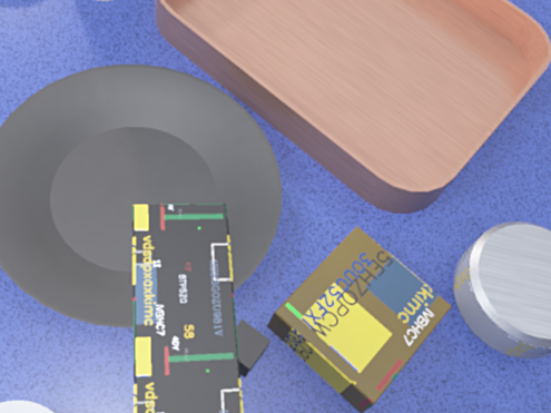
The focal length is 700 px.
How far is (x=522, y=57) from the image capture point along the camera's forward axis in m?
0.580

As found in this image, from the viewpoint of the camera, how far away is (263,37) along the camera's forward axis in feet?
1.782

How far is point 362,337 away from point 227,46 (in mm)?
248

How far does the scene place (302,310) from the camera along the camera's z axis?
1.372ft

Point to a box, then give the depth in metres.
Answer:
(185,337), 0.245 metres

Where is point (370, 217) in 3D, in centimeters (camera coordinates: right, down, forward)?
(6.6, 0.8, 48.8)

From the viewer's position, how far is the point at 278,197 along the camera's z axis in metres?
0.458

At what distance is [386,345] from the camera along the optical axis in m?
0.417

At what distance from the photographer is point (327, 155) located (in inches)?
19.17

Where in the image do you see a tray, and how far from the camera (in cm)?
(353,43), 55.6 cm

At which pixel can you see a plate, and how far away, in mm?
[114,163], 469 mm

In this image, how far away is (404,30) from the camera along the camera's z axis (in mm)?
572

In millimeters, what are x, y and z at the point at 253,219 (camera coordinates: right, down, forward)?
(-14, 9, 455)

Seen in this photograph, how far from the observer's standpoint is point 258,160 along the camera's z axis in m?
0.473
